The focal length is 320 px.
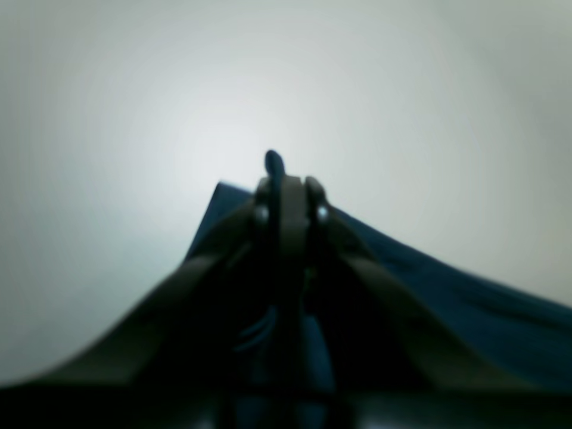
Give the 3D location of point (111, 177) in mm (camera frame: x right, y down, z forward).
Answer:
(-78, -17, 144)

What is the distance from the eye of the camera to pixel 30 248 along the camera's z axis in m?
0.128

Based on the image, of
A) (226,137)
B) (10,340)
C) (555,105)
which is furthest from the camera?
(555,105)

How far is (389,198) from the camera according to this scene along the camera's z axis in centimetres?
17.3

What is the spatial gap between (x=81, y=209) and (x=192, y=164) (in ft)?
0.168

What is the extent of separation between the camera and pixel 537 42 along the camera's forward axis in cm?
23.9

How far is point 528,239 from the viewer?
0.185m

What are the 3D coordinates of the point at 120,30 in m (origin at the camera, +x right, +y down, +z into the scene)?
(-0.087, -0.096, 0.168)

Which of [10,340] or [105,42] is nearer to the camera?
[10,340]

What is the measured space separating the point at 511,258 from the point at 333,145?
4.56 inches

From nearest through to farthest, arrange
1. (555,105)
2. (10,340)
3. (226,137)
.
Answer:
(10,340) < (226,137) < (555,105)

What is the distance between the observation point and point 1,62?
149 mm

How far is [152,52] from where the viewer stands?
16.7cm

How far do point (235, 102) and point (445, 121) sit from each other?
126 mm

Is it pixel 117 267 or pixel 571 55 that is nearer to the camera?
pixel 117 267

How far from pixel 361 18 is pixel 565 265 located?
19.3cm

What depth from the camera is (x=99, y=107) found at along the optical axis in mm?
152

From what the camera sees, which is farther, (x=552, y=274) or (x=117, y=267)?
(x=552, y=274)

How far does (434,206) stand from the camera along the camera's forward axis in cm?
17.7

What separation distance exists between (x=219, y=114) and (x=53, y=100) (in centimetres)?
7.6

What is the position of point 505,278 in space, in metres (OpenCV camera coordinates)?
(0.117, 0.034, 0.173)

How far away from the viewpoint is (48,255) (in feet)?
0.423

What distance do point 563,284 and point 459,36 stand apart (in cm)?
17.1
